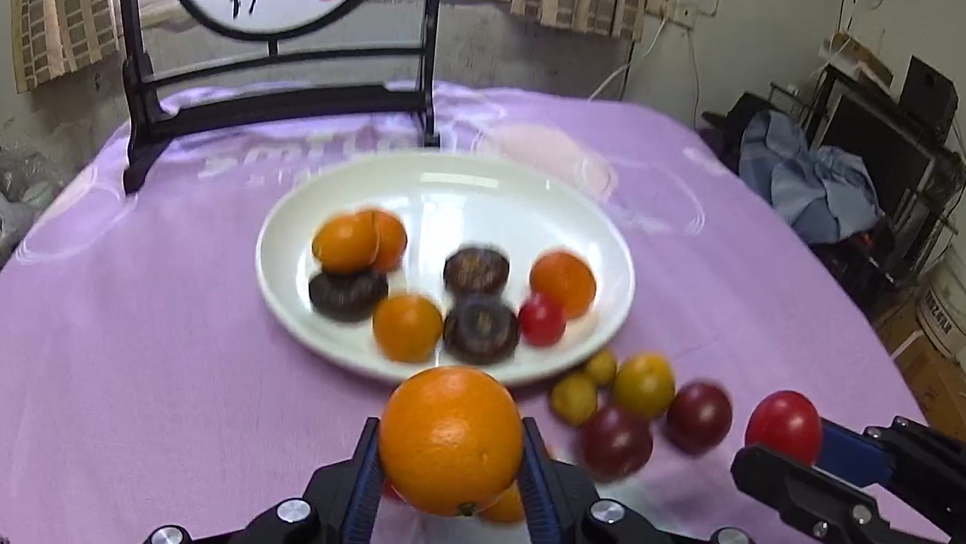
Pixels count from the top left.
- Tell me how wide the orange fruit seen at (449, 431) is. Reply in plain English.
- Something like 3.6 cm.
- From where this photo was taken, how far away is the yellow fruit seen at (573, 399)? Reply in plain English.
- 21.4 cm or so.
